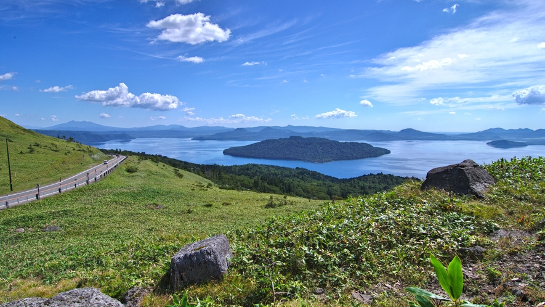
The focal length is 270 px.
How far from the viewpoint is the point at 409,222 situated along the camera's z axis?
6039 mm

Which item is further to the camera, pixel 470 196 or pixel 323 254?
pixel 470 196

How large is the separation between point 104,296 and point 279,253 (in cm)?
306

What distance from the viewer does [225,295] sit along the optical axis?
4.32 m

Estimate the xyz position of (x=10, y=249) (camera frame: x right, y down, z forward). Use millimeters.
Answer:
(-11081, 4080, 11281)

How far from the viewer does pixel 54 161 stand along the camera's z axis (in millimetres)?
37312

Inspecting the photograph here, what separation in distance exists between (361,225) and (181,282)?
4039 mm

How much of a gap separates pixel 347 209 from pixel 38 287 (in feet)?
26.3

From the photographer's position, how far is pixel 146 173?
1537 inches

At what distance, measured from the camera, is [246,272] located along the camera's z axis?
16.5 feet

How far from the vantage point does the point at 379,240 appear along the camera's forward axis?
5.48 m

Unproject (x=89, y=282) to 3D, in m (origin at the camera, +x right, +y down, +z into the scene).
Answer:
(-4.03, 2.84, 5.87)

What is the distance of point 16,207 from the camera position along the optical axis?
20391 mm

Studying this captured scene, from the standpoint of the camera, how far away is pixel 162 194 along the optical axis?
87.2 feet

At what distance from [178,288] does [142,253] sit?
3.28 metres

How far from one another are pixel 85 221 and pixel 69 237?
3113 mm

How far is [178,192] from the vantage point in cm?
2838

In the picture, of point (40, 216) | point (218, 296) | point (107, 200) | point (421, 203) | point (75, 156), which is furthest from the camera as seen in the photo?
point (75, 156)

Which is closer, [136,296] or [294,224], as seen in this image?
[136,296]

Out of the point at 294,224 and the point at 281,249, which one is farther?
the point at 294,224

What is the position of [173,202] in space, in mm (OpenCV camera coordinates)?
(-8971, 4430, 24109)

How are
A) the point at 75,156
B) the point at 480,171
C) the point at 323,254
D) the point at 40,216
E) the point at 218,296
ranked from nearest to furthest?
the point at 218,296 < the point at 323,254 < the point at 480,171 < the point at 40,216 < the point at 75,156

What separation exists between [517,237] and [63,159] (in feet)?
165
